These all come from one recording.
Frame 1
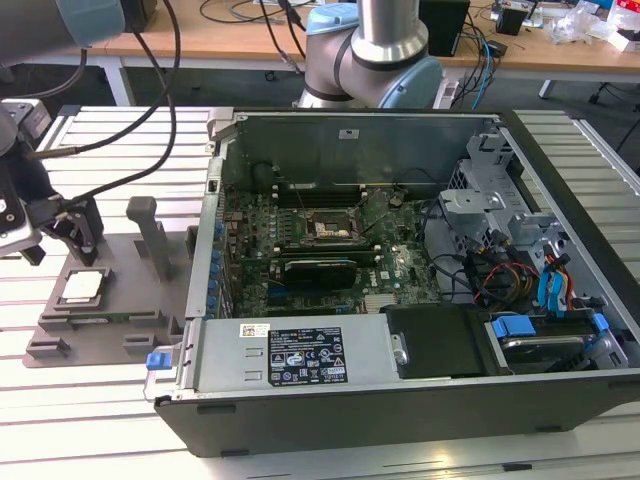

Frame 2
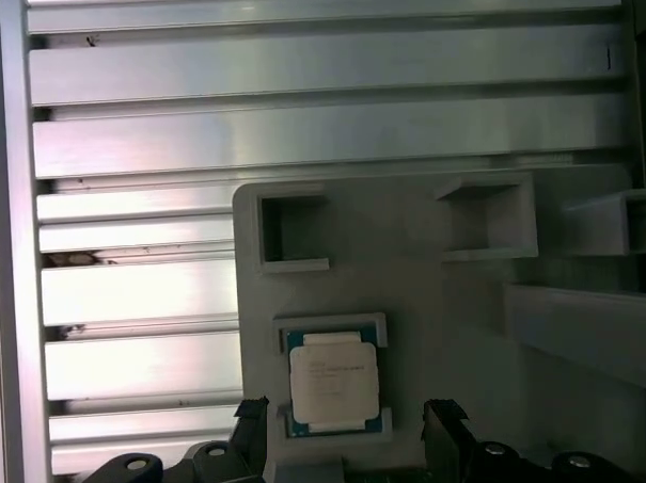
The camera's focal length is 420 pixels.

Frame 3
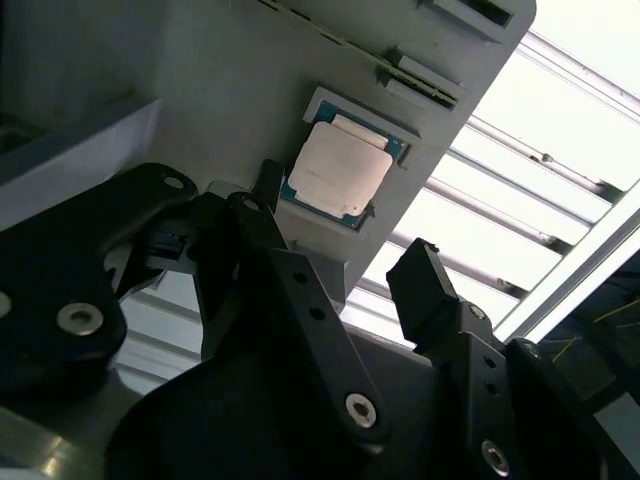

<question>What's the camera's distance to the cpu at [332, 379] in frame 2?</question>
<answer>It's 206 millimeters away.</answer>
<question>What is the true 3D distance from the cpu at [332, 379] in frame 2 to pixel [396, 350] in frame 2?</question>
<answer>I'd say 39 millimeters.</answer>
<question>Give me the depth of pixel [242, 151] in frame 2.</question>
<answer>I'd estimate 230 millimeters.</answer>
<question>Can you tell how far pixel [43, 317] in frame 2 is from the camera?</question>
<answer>Close to 225 millimeters.</answer>
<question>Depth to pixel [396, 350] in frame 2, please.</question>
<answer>Looks like 223 millimeters.</answer>
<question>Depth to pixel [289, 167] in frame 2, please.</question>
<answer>Estimated at 232 millimeters.</answer>
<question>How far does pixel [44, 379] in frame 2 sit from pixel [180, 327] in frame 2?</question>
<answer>The distance is about 79 millimeters.</answer>
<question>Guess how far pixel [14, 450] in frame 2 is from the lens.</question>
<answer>Looks like 221 millimeters.</answer>
